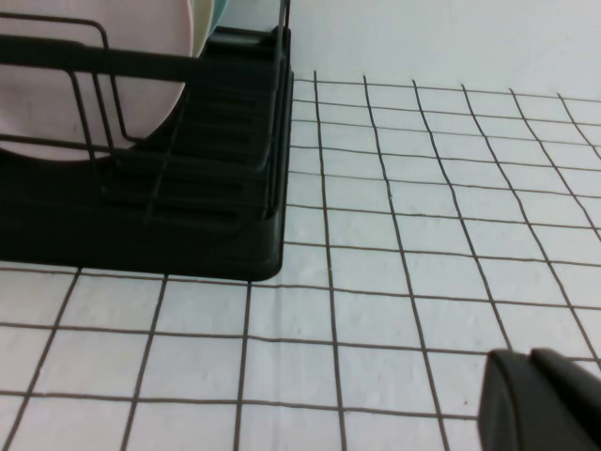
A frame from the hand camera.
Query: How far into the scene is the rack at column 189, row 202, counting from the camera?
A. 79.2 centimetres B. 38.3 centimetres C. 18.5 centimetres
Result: B
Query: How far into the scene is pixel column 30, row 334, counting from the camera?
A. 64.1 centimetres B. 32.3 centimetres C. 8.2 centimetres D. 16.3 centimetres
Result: B
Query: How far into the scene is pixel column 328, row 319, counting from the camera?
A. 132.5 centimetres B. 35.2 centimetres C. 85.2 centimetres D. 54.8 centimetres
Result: B
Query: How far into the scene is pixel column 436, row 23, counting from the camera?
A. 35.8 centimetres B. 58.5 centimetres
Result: B
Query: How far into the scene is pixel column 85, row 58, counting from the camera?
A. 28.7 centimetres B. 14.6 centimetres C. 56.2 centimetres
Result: A
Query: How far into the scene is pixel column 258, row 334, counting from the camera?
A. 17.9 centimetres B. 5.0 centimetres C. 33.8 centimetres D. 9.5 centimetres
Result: C
